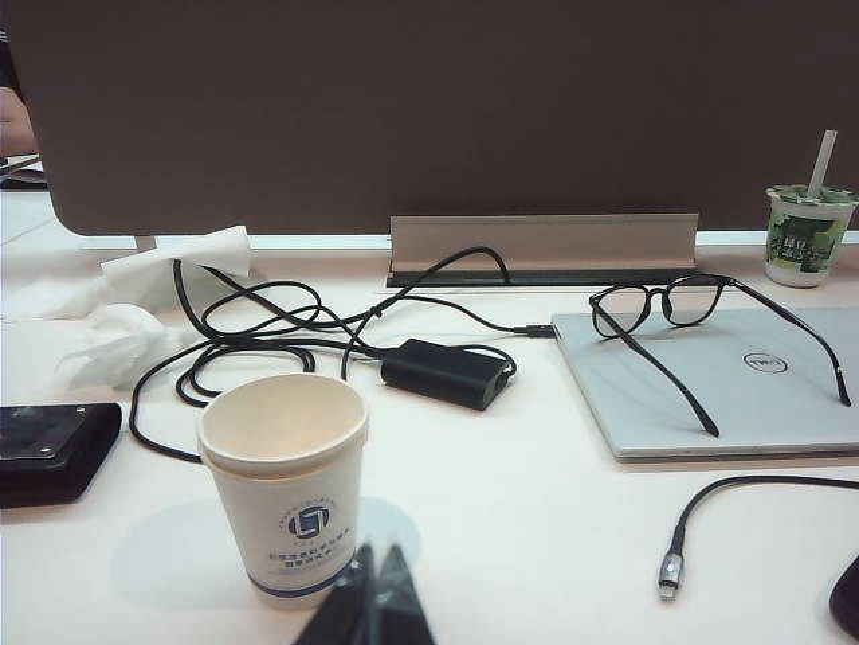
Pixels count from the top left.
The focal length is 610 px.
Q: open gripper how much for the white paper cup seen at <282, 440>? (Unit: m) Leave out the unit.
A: 0.063
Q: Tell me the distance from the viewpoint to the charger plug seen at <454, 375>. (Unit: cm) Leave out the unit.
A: 45.6
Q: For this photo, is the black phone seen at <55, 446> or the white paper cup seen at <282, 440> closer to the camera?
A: white paper cup
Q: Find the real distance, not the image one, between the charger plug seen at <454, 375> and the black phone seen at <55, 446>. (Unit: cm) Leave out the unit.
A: 26.0
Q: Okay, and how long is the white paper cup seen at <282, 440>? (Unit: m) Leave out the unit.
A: 0.102
